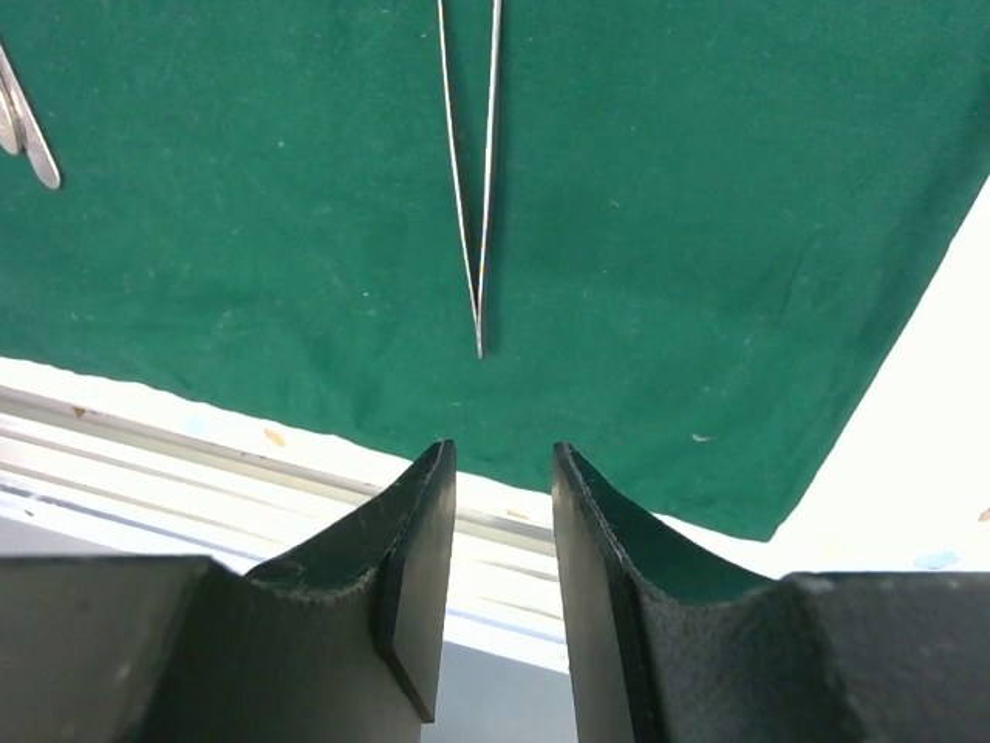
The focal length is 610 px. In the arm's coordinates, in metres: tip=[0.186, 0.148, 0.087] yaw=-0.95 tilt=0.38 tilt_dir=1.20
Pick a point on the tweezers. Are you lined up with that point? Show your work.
Tweezers: at (475, 282)
Where the gripper would land: (550, 316)
Error right in the image ≈ -0.027 m
Error up in the image ≈ 0.011 m
Image right, in the arm's axes = (cos(yaw), sin(yaw)) = (cos(-0.95), sin(-0.95)) = (0.582, -0.813)
Image up, in the arm's axes = (-sin(yaw), cos(yaw)) = (0.813, 0.582)
Move = error right × image right + error up × image up = -0.027 × (0.582, -0.813) + 0.011 × (0.813, 0.582) = (-0.007, 0.028) m
Target = tip + move = (0.186, 0.148) + (-0.007, 0.028) = (0.179, 0.176) m
Length of the move = √((-0.007)² + 0.028²) = 0.029 m
Lined up (within 0.02 m)? 0.029 ≥ 0.02, so no
